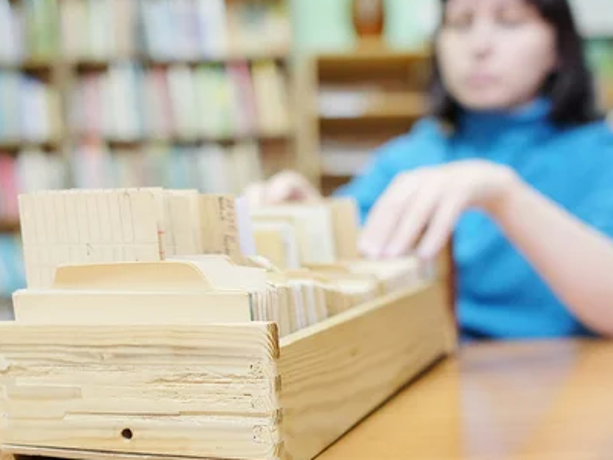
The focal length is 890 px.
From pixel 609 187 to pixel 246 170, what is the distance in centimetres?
238

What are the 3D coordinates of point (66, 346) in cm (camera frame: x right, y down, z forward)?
(-16, 8, 58)

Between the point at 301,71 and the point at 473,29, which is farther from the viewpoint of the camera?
the point at 301,71

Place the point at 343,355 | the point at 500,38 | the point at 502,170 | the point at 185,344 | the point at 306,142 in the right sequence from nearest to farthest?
1. the point at 185,344
2. the point at 343,355
3. the point at 502,170
4. the point at 500,38
5. the point at 306,142

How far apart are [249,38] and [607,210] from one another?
2.61 metres

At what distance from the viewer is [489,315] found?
4.96ft

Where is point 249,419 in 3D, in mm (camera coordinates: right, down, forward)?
(-35, 116, 544)

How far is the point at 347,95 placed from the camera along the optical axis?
3974mm

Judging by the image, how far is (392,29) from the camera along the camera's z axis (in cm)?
409

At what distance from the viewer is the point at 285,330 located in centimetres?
60

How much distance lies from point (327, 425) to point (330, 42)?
359 cm

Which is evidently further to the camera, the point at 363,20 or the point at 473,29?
the point at 363,20

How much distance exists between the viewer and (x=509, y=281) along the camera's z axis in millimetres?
1521

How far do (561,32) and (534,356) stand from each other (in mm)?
731

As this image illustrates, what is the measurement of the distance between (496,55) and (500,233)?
1.00 feet

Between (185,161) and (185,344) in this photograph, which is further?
(185,161)

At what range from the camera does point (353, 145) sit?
3.95m

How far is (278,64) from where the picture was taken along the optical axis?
3778 millimetres

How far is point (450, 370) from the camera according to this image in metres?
0.98

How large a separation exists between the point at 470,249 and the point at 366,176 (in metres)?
0.35

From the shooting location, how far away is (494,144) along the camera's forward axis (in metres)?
1.68

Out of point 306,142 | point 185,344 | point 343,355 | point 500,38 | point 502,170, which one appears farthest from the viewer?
point 306,142

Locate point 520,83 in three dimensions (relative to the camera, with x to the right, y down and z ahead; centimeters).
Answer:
(37, -25, 154)
